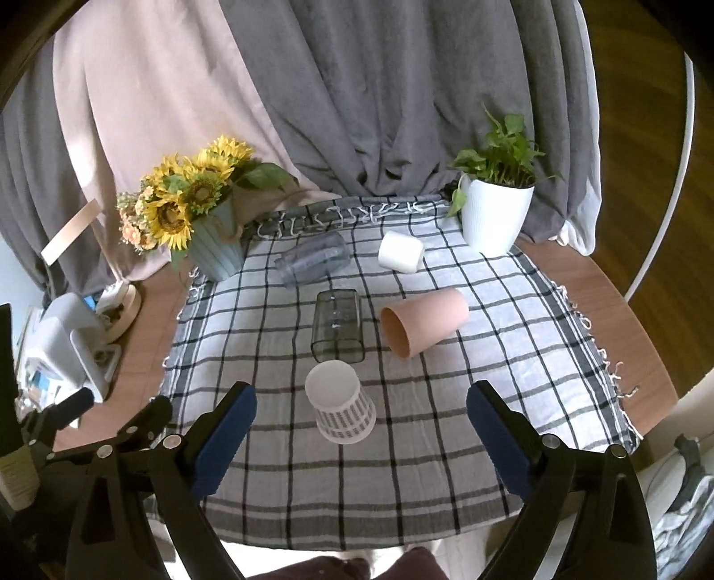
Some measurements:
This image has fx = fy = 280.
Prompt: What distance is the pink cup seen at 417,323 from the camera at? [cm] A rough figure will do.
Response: Roughly 32 cm

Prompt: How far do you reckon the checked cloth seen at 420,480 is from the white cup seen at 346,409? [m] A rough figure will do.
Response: Roughly 0.12 m

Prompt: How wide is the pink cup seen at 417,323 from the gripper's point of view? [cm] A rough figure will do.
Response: Roughly 6 cm

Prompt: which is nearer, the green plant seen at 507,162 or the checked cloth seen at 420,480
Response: The checked cloth

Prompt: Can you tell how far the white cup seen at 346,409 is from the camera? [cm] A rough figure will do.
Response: Roughly 24 cm

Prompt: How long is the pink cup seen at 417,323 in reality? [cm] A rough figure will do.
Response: Roughly 12 cm

